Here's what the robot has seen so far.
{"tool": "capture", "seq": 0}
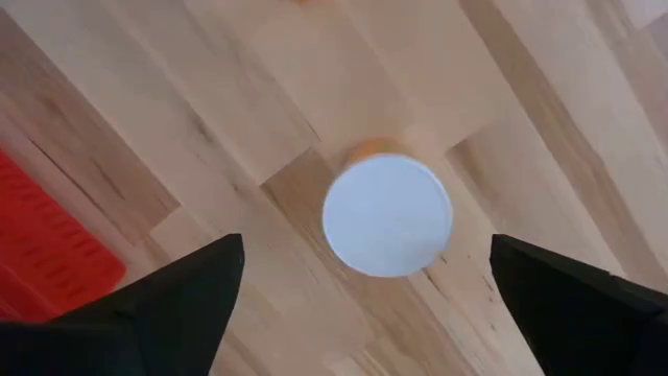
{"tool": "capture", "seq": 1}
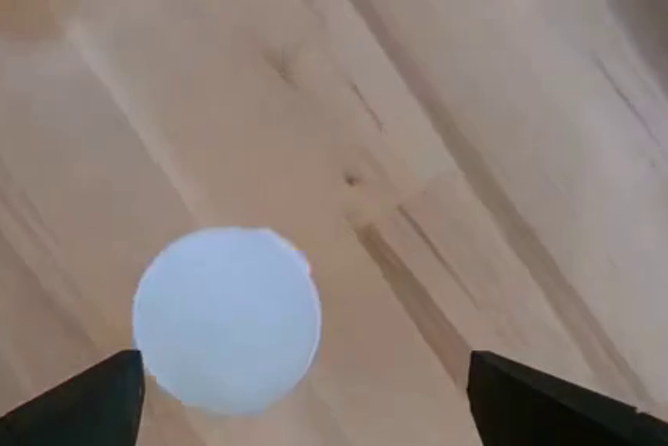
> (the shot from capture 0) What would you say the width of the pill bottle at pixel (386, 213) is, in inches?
about 2 inches
